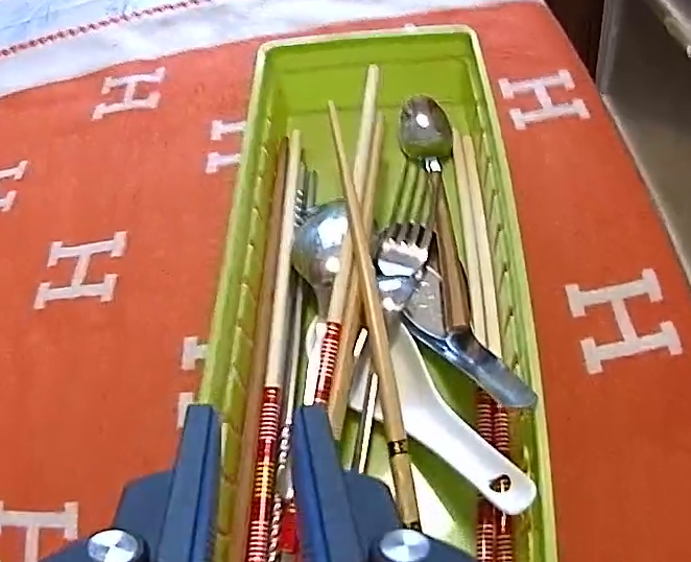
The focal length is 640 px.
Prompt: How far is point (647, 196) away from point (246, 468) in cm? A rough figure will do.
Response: Around 23 cm

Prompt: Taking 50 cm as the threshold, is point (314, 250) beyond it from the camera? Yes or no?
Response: No

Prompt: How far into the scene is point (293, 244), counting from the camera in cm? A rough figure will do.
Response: Around 29 cm

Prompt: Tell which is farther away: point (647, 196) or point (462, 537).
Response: Point (647, 196)

